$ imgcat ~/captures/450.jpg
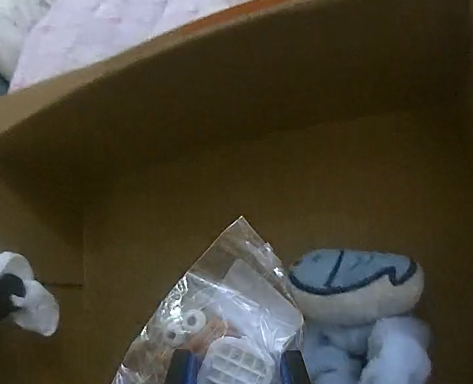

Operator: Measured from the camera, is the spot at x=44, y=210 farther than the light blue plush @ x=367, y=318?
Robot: Yes
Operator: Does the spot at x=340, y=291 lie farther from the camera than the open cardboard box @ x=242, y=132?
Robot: No
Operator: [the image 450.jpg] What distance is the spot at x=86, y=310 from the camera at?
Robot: 0.278 m
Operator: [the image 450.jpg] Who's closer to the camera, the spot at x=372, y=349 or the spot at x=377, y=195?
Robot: The spot at x=372, y=349
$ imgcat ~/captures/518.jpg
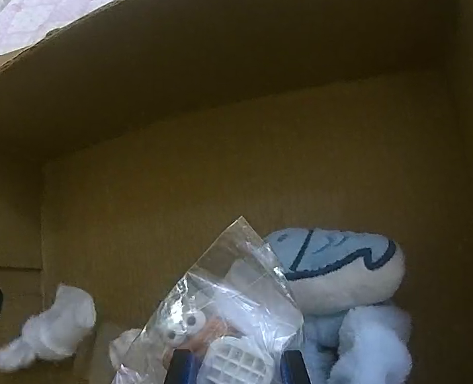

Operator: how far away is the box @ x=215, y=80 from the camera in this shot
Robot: 0.200 m
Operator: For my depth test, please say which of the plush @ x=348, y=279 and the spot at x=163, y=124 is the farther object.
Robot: The spot at x=163, y=124
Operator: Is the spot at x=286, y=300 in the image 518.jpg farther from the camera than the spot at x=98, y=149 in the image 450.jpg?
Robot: No
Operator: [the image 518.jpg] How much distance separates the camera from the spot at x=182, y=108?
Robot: 0.226 m
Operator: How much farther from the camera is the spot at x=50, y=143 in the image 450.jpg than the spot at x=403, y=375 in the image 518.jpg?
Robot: 0.109 m
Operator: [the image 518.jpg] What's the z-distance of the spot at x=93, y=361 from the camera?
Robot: 0.208 m
